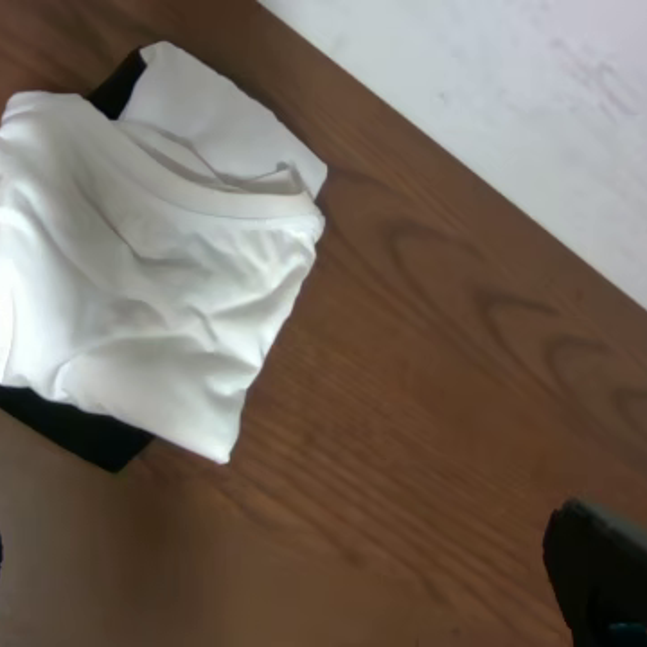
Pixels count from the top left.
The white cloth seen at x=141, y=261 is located 25.0 centimetres from the end effector's fingertips.
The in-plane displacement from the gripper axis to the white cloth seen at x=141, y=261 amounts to 7.4 centimetres to the left and 3.9 centimetres down.
